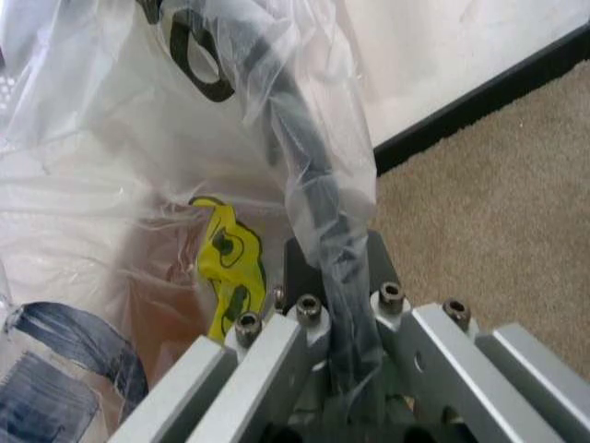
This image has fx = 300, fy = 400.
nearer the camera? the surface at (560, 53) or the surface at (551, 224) The surface at (551, 224)
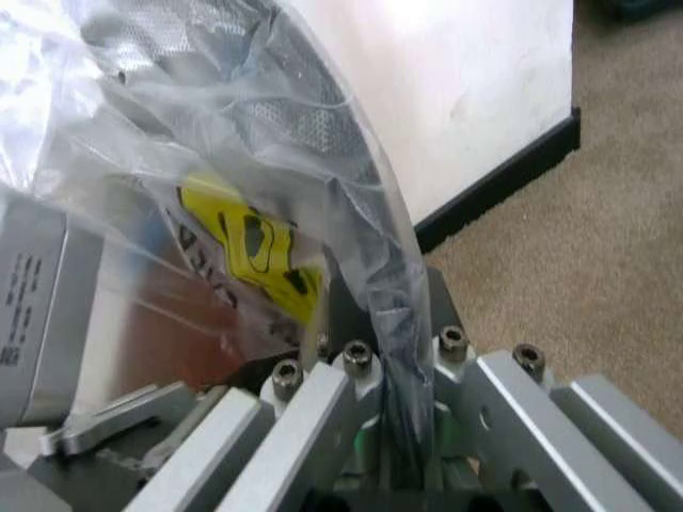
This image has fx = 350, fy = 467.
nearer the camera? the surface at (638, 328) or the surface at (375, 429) The surface at (375, 429)
